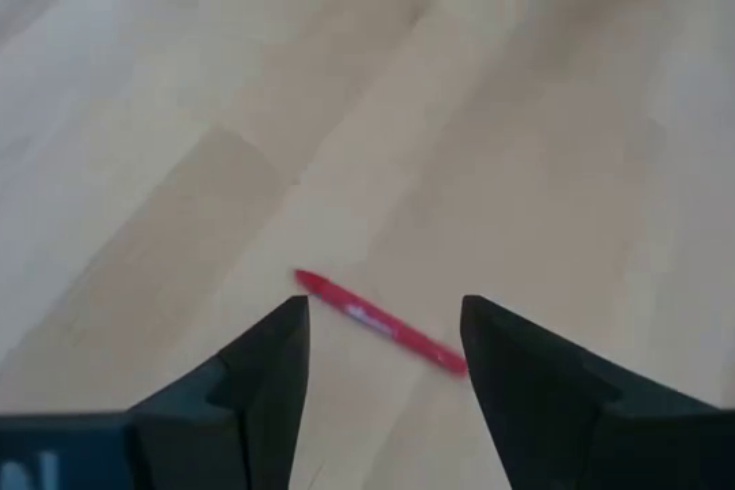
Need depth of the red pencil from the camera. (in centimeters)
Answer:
19.5
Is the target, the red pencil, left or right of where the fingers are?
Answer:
left
